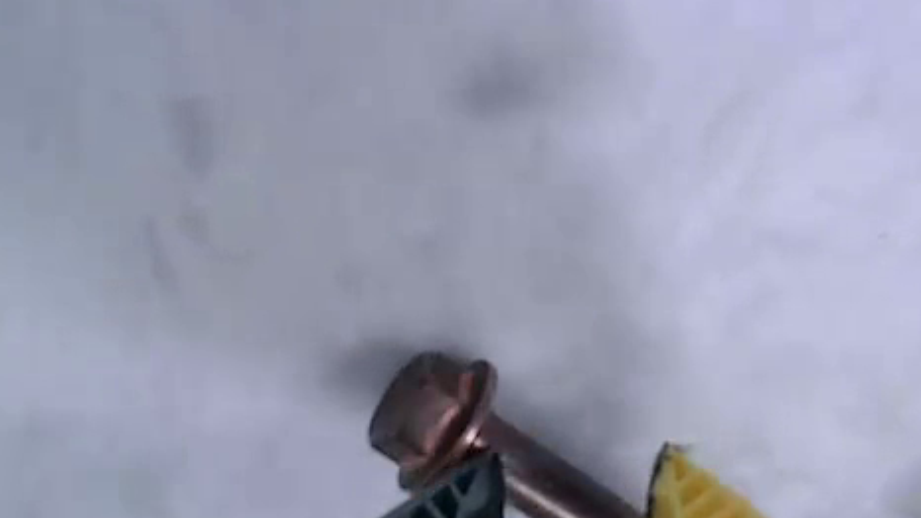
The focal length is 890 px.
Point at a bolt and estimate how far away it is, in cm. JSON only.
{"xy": [435, 420], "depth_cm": 11.8}
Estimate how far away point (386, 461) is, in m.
0.13
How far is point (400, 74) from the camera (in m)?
0.11
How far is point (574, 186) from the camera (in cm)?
11.9
